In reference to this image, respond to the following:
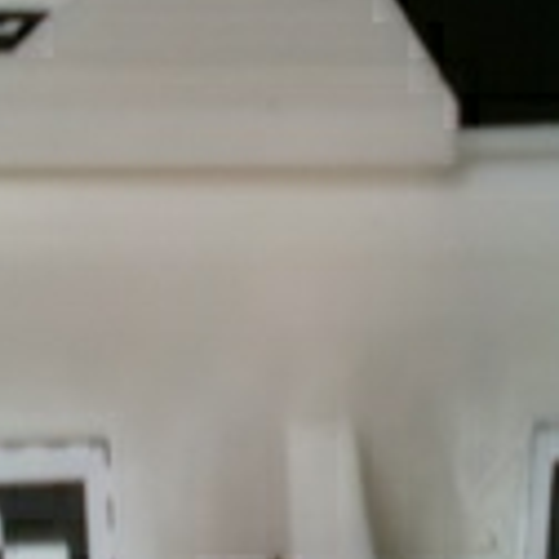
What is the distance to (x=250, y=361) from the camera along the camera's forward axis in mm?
72

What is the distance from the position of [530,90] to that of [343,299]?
0.074 metres

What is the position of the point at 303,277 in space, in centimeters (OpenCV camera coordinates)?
(0.2, 0.0, 7.0)

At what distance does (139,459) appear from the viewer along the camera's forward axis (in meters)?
0.074

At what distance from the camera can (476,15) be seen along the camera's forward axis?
0.127m

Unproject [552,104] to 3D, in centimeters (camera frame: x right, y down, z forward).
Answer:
(5.1, -1.8, 13.0)

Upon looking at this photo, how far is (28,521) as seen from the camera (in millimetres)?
75

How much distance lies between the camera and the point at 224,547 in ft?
0.250

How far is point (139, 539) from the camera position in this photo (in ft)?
0.249

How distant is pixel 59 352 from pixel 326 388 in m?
0.027

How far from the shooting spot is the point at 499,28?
0.418 feet

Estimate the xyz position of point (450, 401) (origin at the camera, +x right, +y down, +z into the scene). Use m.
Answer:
(0.018, 0.007, 0.073)

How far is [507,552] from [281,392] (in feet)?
0.089

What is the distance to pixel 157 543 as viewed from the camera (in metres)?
0.076

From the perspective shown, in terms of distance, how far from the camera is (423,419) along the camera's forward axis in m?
0.074
